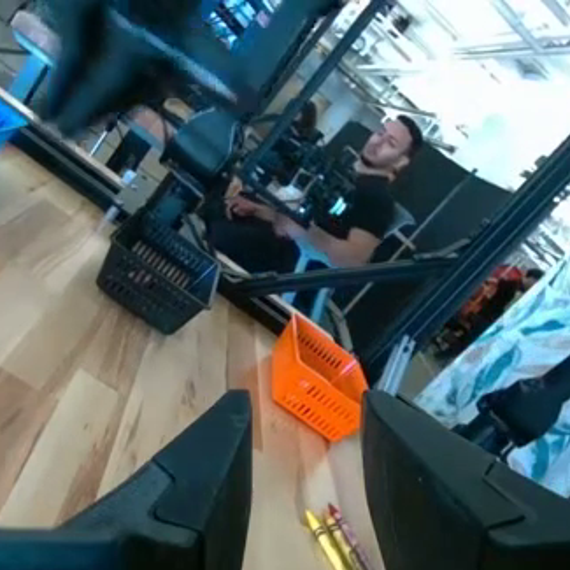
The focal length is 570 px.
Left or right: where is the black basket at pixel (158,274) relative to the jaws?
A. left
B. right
A.
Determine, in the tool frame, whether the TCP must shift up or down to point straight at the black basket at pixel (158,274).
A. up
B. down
B.
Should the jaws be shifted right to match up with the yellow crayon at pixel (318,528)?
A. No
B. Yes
B.
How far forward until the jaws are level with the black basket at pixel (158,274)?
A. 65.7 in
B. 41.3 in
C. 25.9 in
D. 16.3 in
D.
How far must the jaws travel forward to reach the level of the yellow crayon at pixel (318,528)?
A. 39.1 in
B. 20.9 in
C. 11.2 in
C.
